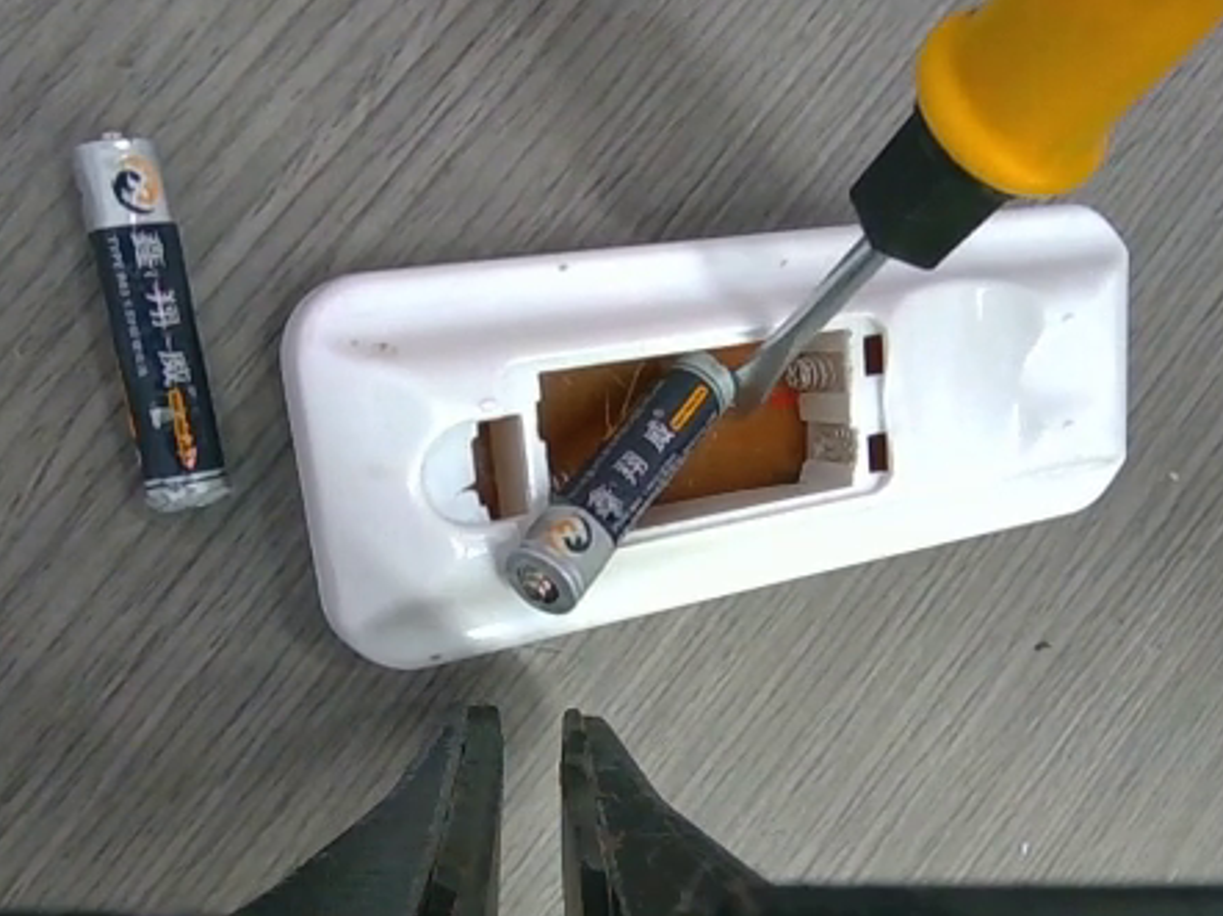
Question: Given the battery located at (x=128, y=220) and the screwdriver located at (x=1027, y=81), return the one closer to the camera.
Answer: screwdriver

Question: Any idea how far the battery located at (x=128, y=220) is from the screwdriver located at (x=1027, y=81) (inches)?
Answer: 4

